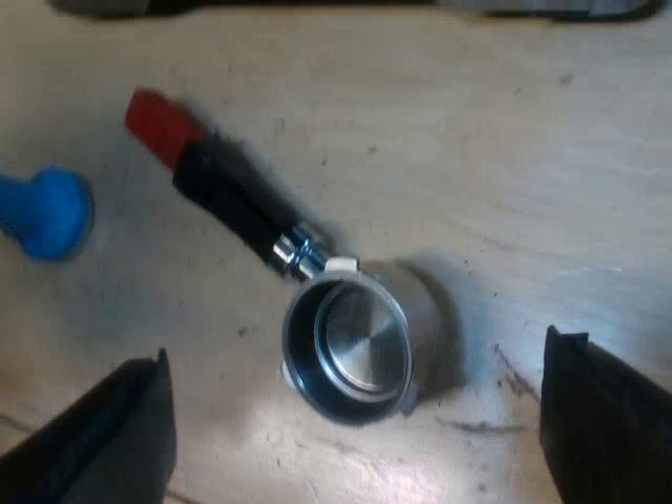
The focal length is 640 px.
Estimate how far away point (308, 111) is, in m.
0.311
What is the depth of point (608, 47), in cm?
25.6
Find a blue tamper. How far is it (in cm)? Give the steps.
Pixel: (46, 215)
Edges: (47, 168), (47, 260)
Apparent size = 260 − 168 = 92 px
Physical size ≈ 5.2 cm
Depth = focal length × physical size / apparent size = 640 × 5.2 / 92 = 36.2 cm
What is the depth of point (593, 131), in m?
0.254
